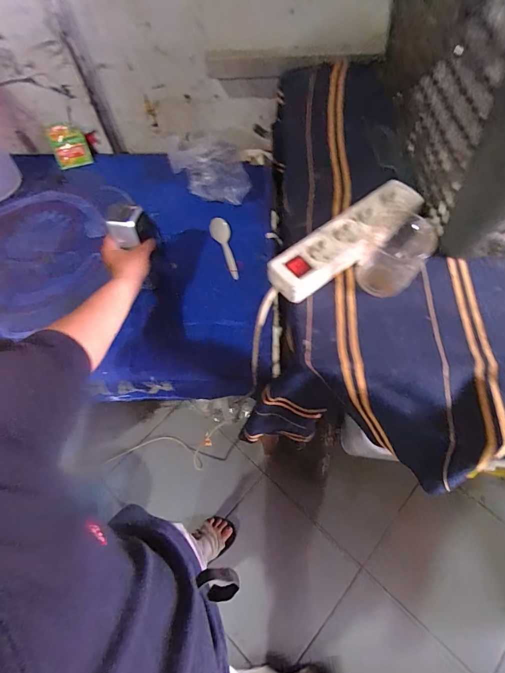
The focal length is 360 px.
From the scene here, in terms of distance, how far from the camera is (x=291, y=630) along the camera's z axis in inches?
44.02

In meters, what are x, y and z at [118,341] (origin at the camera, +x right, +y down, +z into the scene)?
(-0.230, 0.009, 0.610)

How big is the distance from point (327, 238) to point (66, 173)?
2.310 feet

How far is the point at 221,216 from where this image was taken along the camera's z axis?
28.79 inches

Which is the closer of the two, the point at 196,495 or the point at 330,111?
the point at 330,111

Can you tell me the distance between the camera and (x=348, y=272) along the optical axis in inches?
18.38

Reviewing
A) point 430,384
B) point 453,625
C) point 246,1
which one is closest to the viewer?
point 430,384

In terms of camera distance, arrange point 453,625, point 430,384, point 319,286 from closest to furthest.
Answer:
1. point 430,384
2. point 319,286
3. point 453,625

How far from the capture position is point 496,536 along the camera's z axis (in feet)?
3.754

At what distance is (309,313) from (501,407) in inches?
9.59

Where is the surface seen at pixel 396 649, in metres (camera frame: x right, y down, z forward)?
(0.425, 0.924, 1.049)

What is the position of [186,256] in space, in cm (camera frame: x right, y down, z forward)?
(-12.9, -15.7, 69.8)

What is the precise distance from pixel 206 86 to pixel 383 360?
68.9 cm

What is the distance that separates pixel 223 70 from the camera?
0.717 meters

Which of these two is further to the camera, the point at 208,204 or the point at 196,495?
the point at 196,495

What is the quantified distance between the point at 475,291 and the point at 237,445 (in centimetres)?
98.2

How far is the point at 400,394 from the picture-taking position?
43.5 centimetres

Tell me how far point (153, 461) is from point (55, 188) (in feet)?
2.980

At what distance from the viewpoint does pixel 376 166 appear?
592 millimetres

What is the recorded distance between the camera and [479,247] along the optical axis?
17.49 inches

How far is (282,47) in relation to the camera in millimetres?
668

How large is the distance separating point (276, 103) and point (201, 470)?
1.130 metres

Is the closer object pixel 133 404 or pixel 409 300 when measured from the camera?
pixel 409 300
